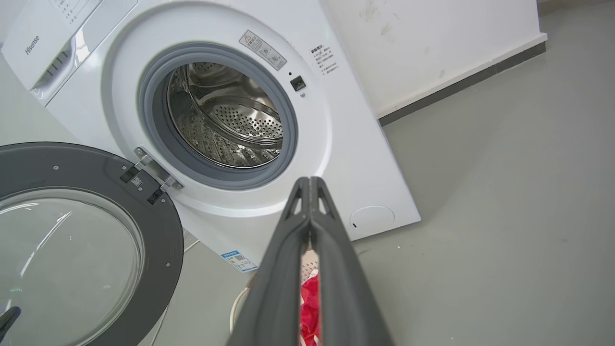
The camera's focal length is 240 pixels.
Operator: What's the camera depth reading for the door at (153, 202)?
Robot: 55.9 cm
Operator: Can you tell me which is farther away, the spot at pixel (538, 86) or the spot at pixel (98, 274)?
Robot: The spot at pixel (538, 86)
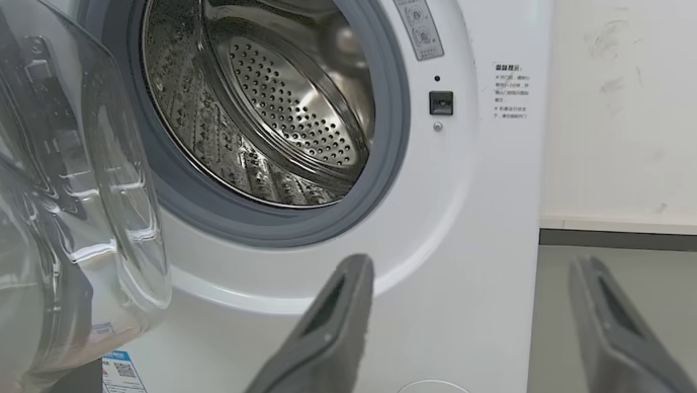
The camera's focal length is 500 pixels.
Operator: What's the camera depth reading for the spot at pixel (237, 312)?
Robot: 64.0 cm
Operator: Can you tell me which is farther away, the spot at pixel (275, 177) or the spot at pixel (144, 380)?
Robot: The spot at pixel (275, 177)
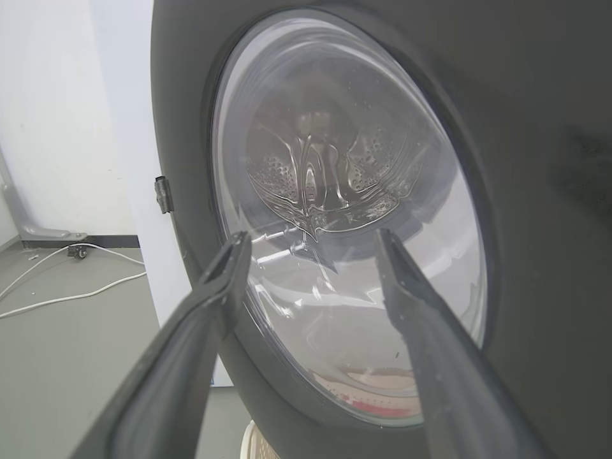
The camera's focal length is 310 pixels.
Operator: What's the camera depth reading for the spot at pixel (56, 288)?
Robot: 95.6 cm
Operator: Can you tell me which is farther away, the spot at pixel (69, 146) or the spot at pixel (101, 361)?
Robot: The spot at pixel (69, 146)
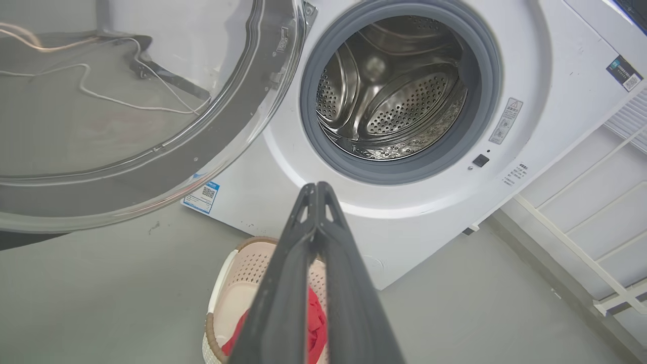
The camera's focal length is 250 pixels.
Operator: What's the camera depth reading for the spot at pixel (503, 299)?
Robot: 105.6 cm
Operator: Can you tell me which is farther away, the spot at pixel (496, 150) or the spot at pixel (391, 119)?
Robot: The spot at pixel (391, 119)
